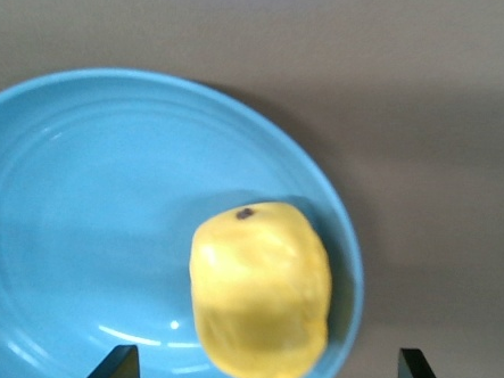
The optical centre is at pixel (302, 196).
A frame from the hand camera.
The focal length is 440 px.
- What is the position of the yellow potato expressed in the camera frame? Axes: x right, y down, z forward. Answer in inches.
= (-0.6, 1.0, 6.6)
